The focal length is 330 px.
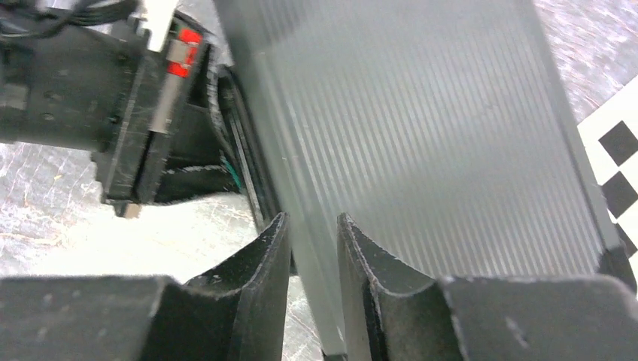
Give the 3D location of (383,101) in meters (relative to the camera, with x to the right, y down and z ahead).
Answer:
(0.039, -0.048, 0.194)

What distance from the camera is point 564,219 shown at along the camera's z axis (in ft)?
0.661

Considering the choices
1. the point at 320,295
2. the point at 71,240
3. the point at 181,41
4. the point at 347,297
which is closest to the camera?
the point at 347,297

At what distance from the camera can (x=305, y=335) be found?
0.273 m

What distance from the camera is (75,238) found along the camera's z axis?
25.8 cm

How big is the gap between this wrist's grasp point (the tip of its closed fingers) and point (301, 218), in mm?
36

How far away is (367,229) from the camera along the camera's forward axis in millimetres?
187

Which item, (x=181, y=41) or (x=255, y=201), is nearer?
(x=181, y=41)

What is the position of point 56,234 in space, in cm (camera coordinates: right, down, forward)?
(-20.8, 4.2, 25.6)

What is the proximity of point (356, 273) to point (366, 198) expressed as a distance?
0.359 feet

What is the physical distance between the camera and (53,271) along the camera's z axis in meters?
0.254

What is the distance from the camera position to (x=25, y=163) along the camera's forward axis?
258 millimetres

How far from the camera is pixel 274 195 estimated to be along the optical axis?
0.188 m

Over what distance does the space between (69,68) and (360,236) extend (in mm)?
132

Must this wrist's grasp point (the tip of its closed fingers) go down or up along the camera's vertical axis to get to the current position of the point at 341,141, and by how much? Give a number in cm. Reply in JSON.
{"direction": "up", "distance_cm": 4.0}

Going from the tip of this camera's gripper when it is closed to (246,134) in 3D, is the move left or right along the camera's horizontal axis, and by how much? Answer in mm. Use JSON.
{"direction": "left", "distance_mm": 39}

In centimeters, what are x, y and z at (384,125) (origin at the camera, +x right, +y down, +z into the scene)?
(4.0, -3.3, 19.3)

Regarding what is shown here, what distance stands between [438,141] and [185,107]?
0.145 meters

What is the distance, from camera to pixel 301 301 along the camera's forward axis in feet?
0.901

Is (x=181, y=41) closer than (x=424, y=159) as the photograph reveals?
Yes

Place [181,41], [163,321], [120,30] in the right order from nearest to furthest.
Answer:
[163,321]
[181,41]
[120,30]

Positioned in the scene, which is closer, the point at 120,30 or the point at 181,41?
the point at 181,41

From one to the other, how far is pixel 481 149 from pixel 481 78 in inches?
1.77

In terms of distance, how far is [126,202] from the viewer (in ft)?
0.499

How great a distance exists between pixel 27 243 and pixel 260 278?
0.920 ft

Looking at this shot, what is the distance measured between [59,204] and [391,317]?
30.3 centimetres

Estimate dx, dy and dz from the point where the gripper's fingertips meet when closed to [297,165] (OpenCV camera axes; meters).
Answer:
(-0.010, -0.026, 0.036)
